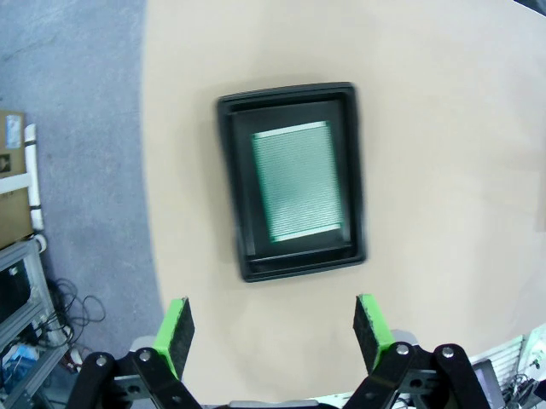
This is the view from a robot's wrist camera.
The real-world width of the green perforated board is close to 3 inches.
The span of the green perforated board along its longest direction is 5 inches.
Between the green perforated board and the cardboard box, the more distant from the lens is the cardboard box.
